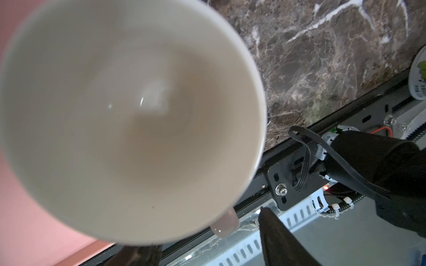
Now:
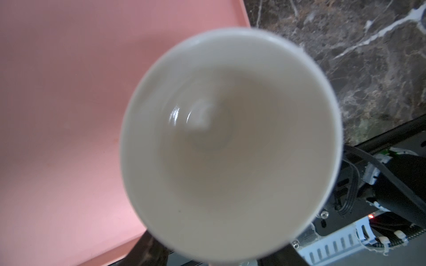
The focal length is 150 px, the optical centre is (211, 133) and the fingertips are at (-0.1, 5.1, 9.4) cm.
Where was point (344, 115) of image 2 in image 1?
[298, 98]
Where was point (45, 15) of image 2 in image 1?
out of view
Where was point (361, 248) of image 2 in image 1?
[317, 216]
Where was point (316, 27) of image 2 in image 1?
[268, 9]
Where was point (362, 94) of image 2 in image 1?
[314, 77]
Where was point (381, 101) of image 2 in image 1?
[330, 83]
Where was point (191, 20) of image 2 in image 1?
out of view
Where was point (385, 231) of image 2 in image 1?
[338, 198]
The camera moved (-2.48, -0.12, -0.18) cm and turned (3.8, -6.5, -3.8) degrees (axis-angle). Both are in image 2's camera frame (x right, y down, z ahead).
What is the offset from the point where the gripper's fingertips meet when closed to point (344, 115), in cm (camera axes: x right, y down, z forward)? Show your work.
Match in image 1: (298, 98)
Lens distortion: small
Without the rotation = (298, 98) rotated by (-3.8, 6.5, 3.8) degrees = (323, 113)
Disparity in x = 323 − 344 = -21 px
Pixels from centre = 323 − 211 = 112 px
Depth = (focal length × move right − pixels from centre × move ahead) / disparity = (150 × (-2.48) − 112 × (-0.18)) / (-21) = (-372 − (-20.16)) / (-21) = -351.84 / (-21) = 16.8 cm
Right of the camera ≈ 15.1 cm
Down from the camera ≈ -1.9 cm
Offset = (right, down, depth) − fingertips = (15.1, -1.9, 16.8) − (-0.1, 5.1, 9.4) = (15.2, -7.0, 7.4) cm
Between the fingers? no
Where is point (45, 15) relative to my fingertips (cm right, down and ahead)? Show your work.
Match in image 1: out of view, so can't triangulate
Depth ≈ 12.5 cm
Right of the camera ≈ -13.8 cm
Down from the camera ≈ -9.2 cm
Offset = (right, down, depth) − fingertips = (-13.8, -9.2, 12.5) − (-0.1, 5.1, 9.4) = (-13.7, -14.3, 3.1) cm
Between the fingers? no
